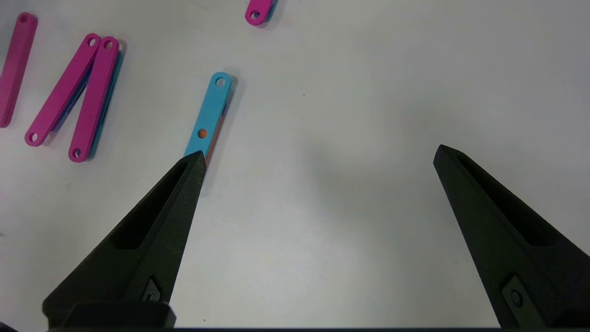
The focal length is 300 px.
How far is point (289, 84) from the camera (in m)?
0.276
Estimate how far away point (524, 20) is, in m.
0.254
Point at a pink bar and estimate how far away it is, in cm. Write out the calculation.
Position in the image: (76, 69)
Edge pixels: (30, 145), (98, 36)
Apparent span = sqrt((98 - 30)^2 + (145 - 36)^2) = 128 px
Physical span ≈ 12.8 cm
Depth = focal length * physical span / apparent span = 300 * 12.8 / 128 = 30.0 cm
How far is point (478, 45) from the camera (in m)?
0.257
